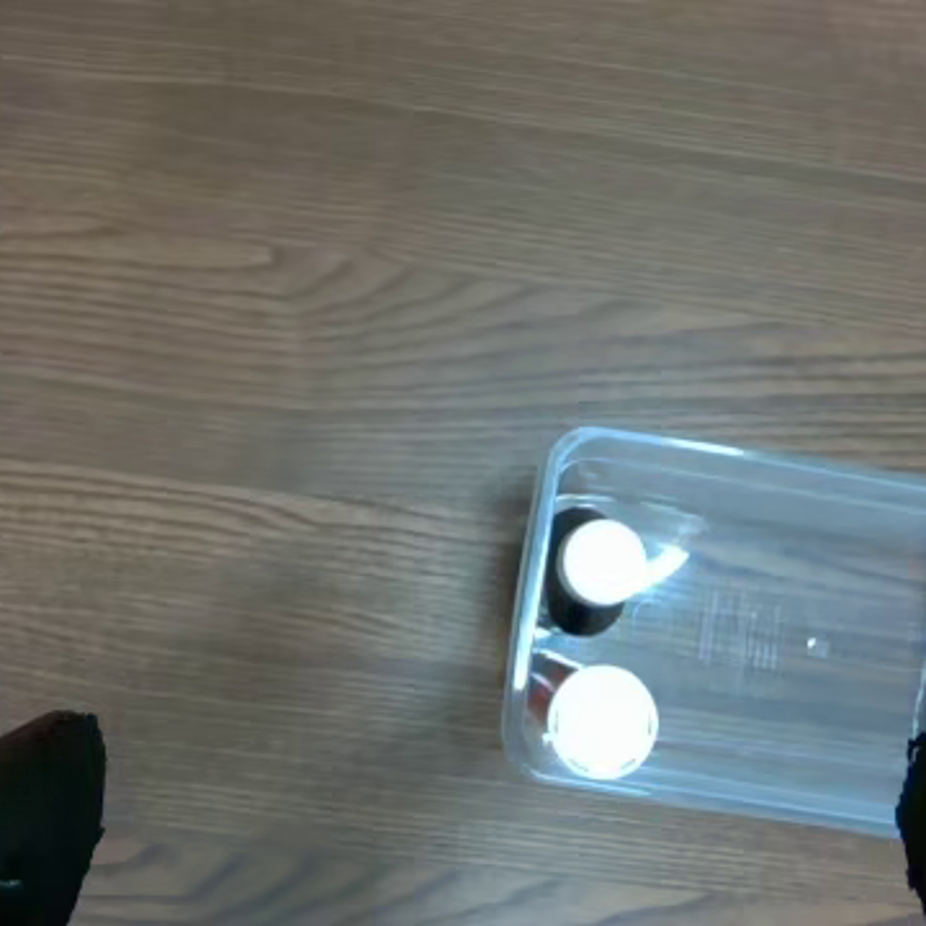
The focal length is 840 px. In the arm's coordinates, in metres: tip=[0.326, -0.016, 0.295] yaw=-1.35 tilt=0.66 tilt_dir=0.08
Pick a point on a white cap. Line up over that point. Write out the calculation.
White cap: pixel (603, 708)
Spot straight below the gripper: (421, 663)
Error right in the image ≈ 0.053 m
Error up in the image ≈ -0.008 m
Image right, in the arm's axes = (cos(yaw), sin(yaw)) = (cos(-1.35), sin(-1.35)) = (0.219, -0.976)
Image up, in the arm's axes = (-sin(yaw), cos(yaw)) = (0.976, 0.219)
Move = error right × image right + error up × image up = 0.053 × (0.219, -0.976) + (-0.008) × (0.976, 0.219) = (0.004, -0.053) m
Target = tip + move = (0.326, -0.016) + (0.004, -0.053) = (0.330, -0.069) m
Distance to move = √(0.004² + (-0.053)²) = 0.053 m
Lined up to begin with (within 0.02 m)? 0.053 ≥ 0.02, so no
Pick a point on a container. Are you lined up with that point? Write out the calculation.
Container: pixel (772, 634)
Spot straight below the gripper: (421, 663)
Error right in the image ≈ 0.172 m
Error up in the image ≈ 0.016 m
Image right, in the arm's axes = (cos(yaw), sin(yaw)) = (cos(-1.35), sin(-1.35)) = (0.219, -0.976)
Image up, in the arm's axes = (-sin(yaw), cos(yaw)) = (0.976, 0.219)
Move = error right × image right + error up × image up = 0.172 × (0.219, -0.976) + 0.016 × (0.976, 0.219) = (0.053, -0.164) m
Target = tip + move = (0.326, -0.016) + (0.053, -0.164) = (0.379, -0.180) m
Distance to move = √(0.053² + (-0.164)²) = 0.172 m
Lined up (within 0.02 m)? 0.172 ≥ 0.02, so no
